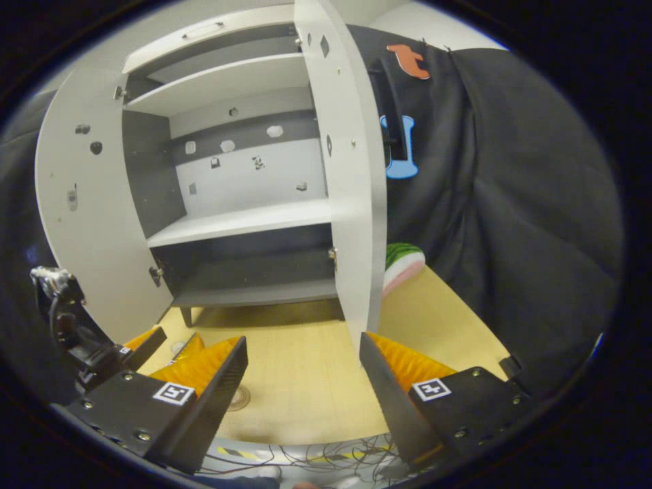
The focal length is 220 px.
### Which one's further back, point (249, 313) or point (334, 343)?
Point (249, 313)

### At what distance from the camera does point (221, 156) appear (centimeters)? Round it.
~57 centimetres

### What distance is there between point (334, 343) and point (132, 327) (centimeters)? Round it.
~49 centimetres

